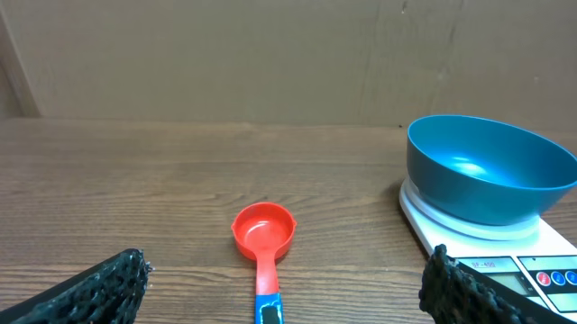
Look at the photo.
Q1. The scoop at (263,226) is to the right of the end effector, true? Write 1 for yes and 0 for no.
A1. 0

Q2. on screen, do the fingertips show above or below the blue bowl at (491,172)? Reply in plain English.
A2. In the photo, the fingertips are below the blue bowl at (491,172).

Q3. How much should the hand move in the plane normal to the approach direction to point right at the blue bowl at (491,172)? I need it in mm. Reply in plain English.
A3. To center the blue bowl at (491,172) on the tool axis, the gripper moves 267 mm to the right and 108 mm down.

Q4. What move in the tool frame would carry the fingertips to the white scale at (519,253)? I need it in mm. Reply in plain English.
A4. In gripper coordinates, the offset from the fingertips to the white scale at (519,253) is 235 mm to the right, 141 mm down and 155 mm forward.

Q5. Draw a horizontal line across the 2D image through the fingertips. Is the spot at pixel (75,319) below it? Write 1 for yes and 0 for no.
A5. 1.

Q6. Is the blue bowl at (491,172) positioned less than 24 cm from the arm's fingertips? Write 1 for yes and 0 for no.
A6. 0

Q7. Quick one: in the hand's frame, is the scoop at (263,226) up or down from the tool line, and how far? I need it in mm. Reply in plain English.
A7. The gripper's vertical error to the scoop at (263,226), expressed in its own frame, is 138 mm down.

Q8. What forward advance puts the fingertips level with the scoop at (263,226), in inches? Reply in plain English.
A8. Projected onto the approach axis, the distance from the fingertips to the scoop at (263,226) comes to 7.6 in.

